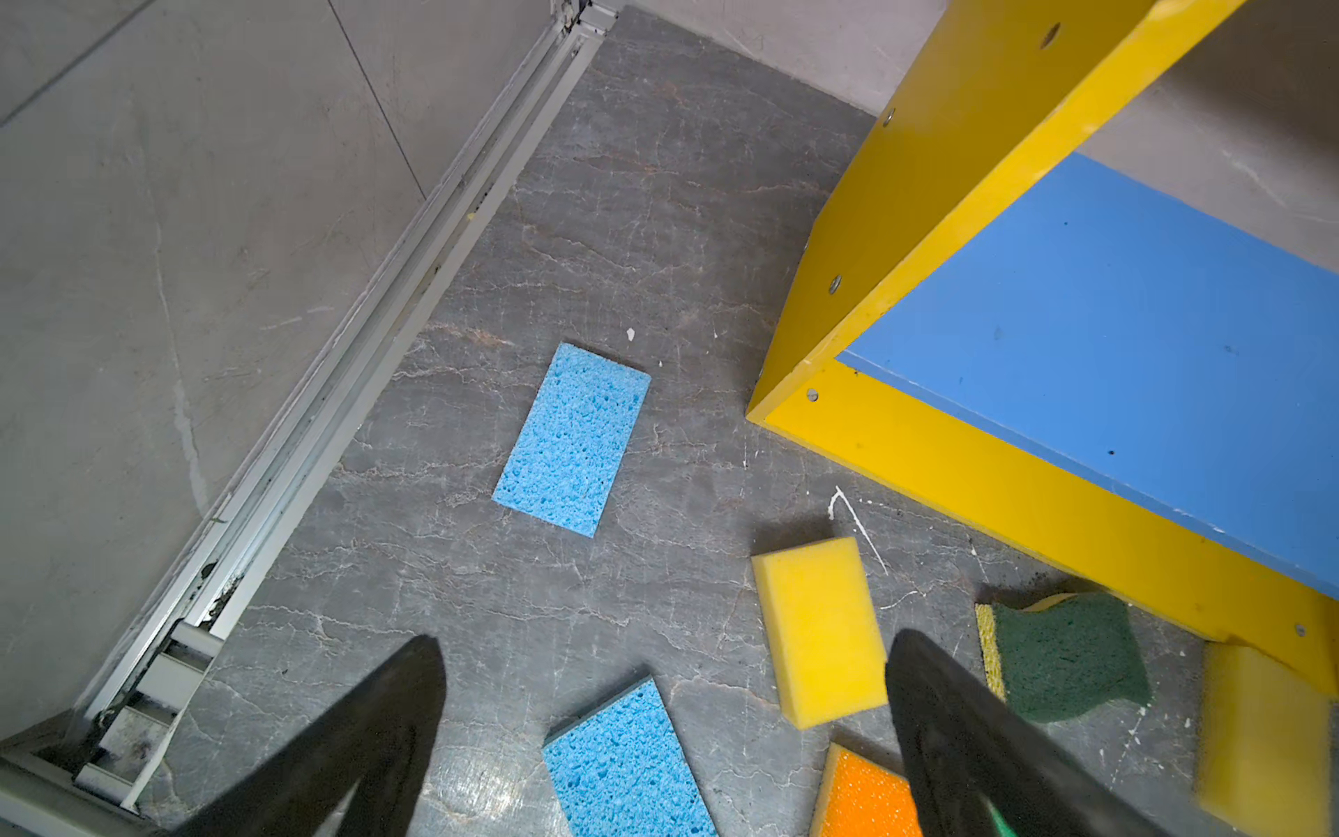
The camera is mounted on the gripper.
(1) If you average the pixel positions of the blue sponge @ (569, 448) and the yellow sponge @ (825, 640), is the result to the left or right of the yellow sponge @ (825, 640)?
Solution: Left.
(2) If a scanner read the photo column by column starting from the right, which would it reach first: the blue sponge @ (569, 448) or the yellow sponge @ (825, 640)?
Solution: The yellow sponge.
